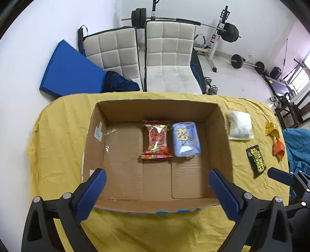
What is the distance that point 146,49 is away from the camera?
827mm

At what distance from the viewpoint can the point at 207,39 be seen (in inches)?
60.23

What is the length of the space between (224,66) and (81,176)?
227.6cm

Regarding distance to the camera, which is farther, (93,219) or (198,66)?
(198,66)

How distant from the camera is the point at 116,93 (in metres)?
0.43

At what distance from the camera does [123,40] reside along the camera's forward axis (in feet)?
2.09

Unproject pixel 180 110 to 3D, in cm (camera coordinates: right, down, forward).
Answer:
(6.9, -4.1, 32.9)

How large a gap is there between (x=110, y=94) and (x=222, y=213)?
1.784 feet

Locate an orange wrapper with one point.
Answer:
(279, 146)

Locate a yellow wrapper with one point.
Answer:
(271,128)

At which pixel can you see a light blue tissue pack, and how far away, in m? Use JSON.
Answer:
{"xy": [186, 139], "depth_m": 0.325}

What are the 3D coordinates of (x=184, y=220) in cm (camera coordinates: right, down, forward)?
(7.8, 24.9, 26.0)

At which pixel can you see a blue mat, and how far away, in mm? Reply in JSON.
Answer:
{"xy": [69, 68], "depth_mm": 464}

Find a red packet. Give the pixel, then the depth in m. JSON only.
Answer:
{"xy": [156, 140], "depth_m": 0.326}

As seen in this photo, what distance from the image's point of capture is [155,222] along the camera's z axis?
0.839 feet

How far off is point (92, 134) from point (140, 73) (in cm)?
79.3

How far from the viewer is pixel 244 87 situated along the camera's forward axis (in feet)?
5.02

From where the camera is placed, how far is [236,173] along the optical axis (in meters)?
0.32

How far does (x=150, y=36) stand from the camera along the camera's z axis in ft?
2.41

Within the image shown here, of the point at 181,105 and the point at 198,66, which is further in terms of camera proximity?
the point at 198,66

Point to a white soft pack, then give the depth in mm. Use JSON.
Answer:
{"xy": [239, 125], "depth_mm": 351}

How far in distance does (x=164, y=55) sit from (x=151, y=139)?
82.6 cm

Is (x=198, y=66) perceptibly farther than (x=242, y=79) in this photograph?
No
